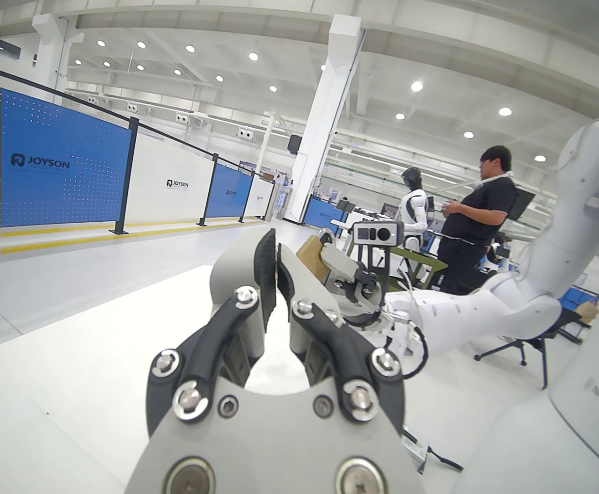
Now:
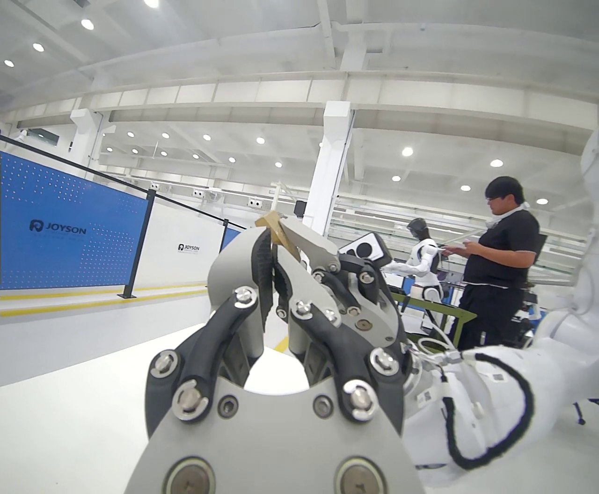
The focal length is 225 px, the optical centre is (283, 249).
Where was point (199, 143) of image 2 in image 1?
[181, 56]
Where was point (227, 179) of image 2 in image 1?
[214, 103]
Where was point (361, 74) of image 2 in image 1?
out of view
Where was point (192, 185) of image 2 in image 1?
[174, 108]
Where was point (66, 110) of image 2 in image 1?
[27, 16]
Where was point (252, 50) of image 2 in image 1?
out of view
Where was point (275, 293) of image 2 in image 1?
moved
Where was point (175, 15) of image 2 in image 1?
out of view
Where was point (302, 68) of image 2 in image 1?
out of view
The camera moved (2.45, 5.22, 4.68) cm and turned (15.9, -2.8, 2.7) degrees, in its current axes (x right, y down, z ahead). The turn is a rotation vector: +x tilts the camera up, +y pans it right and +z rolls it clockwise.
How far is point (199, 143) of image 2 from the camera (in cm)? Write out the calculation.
Same point in image 1: (181, 56)
Lens distortion: too large to triangulate
Depth by eye ≈ 647.0 cm
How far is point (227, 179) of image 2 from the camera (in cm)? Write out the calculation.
Same point in image 1: (214, 103)
Lens distortion: small
With the camera's turn undone = (214, 103) rotated by (-15.9, 2.8, -2.7) degrees = (229, 184)
Disparity in y = 184 - 179 = 5 px, too small to triangulate
Depth by eye ≈ 703.7 cm
